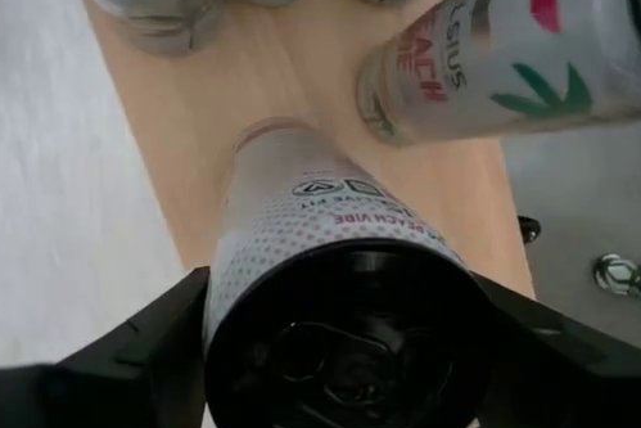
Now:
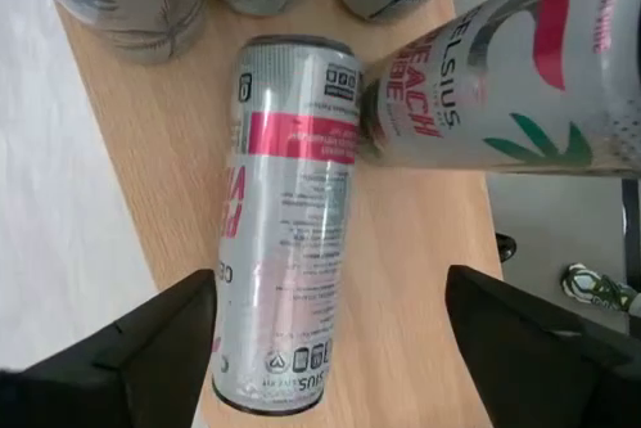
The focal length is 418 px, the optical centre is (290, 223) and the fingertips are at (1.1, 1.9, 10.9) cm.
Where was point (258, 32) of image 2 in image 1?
[273, 23]
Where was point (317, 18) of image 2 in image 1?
[330, 7]
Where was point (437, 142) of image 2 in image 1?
[446, 106]
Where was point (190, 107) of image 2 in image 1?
[212, 98]
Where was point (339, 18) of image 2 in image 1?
[351, 5]
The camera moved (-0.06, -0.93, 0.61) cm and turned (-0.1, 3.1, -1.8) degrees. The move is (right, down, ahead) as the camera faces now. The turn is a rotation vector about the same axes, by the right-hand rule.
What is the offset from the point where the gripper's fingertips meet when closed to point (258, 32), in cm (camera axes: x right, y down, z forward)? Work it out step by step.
In image 1: (273, 23)
Lens distortion: small, but there's too little parallax to triangulate reliably
Estimated depth: about 20.4 cm
Right of the camera = (x - centre x) * depth / focal length = (258 - 290) * 20.4 / 418 = -1.6 cm
Down from the camera = (y - centre y) * depth / focal length = (32 - 223) * 20.4 / 418 = -9.3 cm
Offset = (right, down, depth) - fingertips = (-1.6, -9.3, 20.4) - (1.1, 1.9, 10.9) = (-2.7, -11.2, 9.5) cm
Would closing now pinch that exact spot? no
